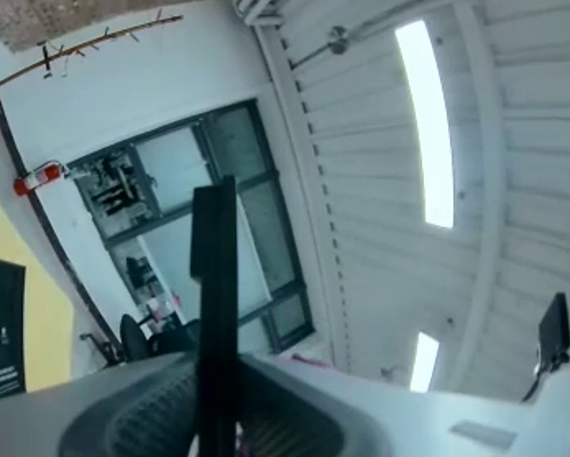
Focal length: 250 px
The distance from the camera to the spot at column 309, row 281 is 11.4 ft.
The range from the camera to the spot at column 124, row 18 is 5.0 ft.
The spot at column 89, row 64 is at a depth of 4.9 ft.
Of the spot at column 89, row 191 and the spot at column 309, row 78, the one sitting further away is the spot at column 309, row 78.
In the real scene, the spot at column 89, row 64 and the spot at column 309, row 281 are separated by 11.7 ft, point to point.
The depth at the spot at column 347, row 342 is 12.3 ft.
